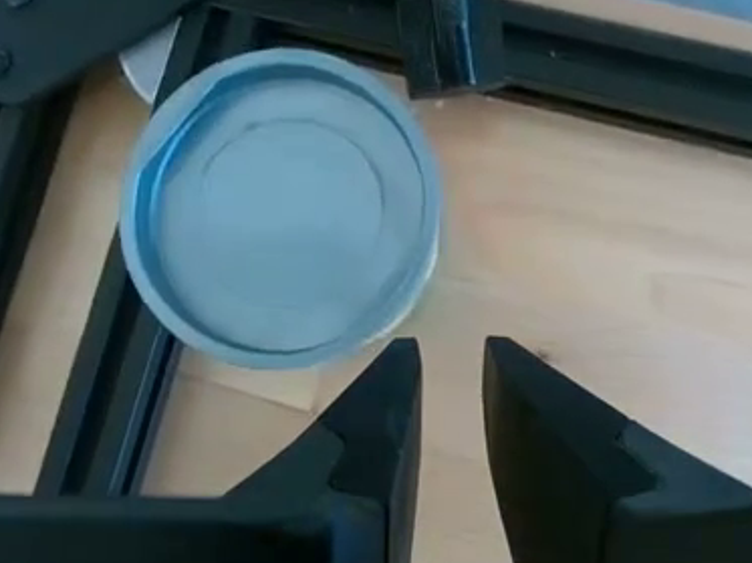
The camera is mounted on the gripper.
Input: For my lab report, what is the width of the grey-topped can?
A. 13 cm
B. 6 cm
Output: B
